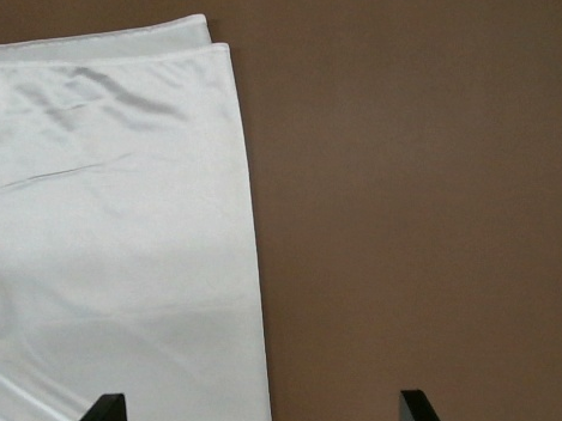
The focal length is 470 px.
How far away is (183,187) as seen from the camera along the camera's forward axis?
0.615 m

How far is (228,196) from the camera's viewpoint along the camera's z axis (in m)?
0.616

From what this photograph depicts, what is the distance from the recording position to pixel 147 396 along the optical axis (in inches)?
24.84

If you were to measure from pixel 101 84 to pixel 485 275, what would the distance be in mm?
569

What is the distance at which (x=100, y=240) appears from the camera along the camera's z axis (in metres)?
0.620

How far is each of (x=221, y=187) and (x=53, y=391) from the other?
14.35 inches

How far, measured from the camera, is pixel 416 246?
0.618m

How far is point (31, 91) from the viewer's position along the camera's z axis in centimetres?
60.9

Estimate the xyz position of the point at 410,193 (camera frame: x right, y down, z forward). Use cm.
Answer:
(17.3, -2.3, 61.5)

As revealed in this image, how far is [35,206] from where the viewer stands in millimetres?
617

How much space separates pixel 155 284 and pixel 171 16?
13.74 inches

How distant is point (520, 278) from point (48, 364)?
65.6 centimetres

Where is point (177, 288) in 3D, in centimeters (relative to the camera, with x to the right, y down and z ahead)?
(-13.8, 10.6, 62.3)

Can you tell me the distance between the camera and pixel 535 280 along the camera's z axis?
620mm

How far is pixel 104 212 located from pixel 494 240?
0.523m

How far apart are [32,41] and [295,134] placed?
35.5 cm

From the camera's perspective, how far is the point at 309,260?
62.0 cm

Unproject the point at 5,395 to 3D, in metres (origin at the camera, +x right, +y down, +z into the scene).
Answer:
(-0.377, 0.254, 0.631)
